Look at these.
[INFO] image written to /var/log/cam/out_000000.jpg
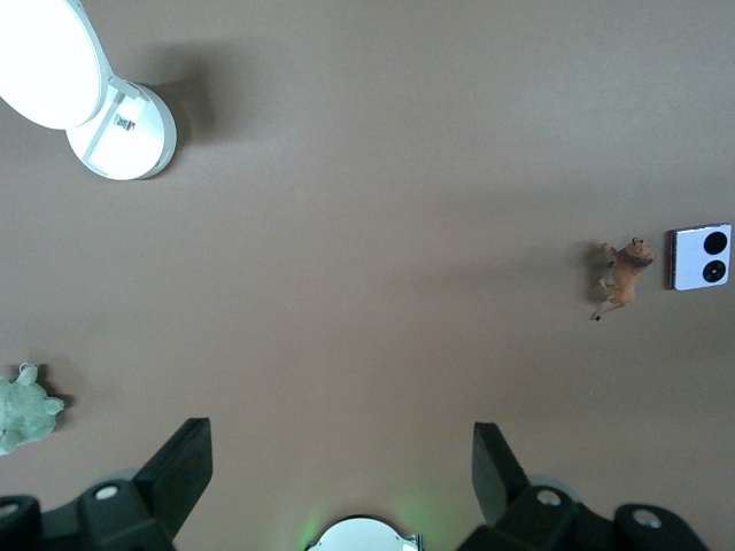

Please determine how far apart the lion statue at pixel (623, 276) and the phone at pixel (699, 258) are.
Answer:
about 12.3 cm
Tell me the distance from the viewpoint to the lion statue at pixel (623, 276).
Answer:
about 57.0 cm
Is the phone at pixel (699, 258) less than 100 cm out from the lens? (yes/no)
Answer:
yes
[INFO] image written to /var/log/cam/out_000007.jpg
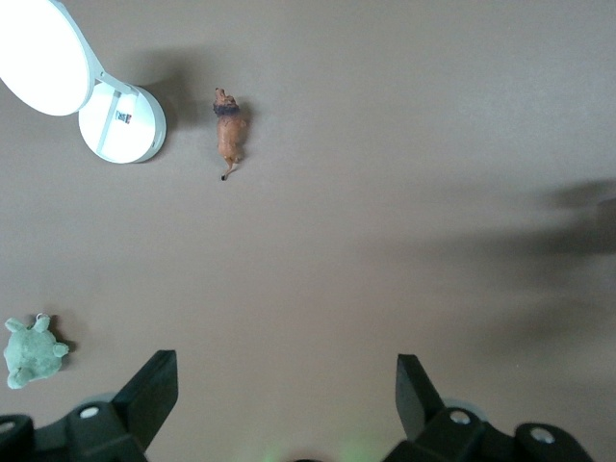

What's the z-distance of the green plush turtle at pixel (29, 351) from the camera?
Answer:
about 63.2 cm
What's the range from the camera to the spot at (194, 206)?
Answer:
about 59.9 cm
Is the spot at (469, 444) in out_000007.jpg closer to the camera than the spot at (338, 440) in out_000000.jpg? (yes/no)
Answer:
yes
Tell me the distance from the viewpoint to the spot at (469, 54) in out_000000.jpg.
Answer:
about 54.3 cm
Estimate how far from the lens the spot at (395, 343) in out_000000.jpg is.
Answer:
about 63.9 cm
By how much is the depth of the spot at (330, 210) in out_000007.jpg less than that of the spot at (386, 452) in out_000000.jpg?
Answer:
10.0 cm
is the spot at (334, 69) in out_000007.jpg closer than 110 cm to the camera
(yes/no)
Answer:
yes
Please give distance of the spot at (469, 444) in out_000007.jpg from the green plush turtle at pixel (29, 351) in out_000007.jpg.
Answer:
about 76.3 cm
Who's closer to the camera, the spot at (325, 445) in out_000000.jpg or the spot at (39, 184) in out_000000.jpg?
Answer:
the spot at (39, 184) in out_000000.jpg
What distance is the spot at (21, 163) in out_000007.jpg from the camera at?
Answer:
about 60.2 cm
